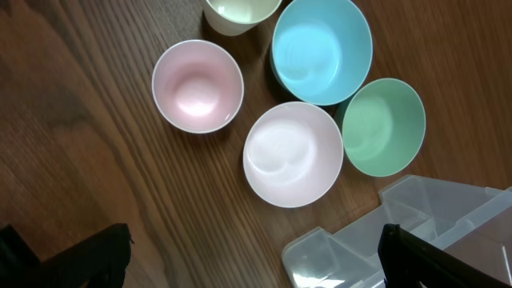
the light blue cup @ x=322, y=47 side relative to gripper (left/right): right
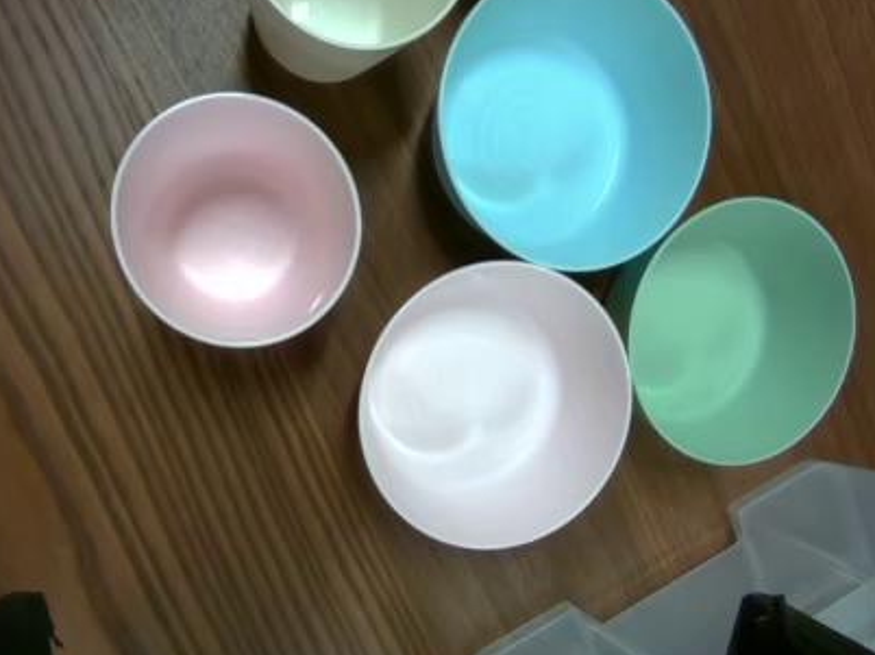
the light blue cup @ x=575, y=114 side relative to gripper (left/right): right
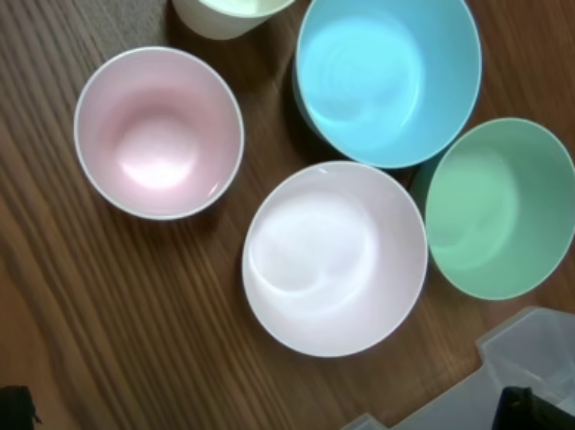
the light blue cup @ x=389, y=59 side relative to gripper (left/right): right
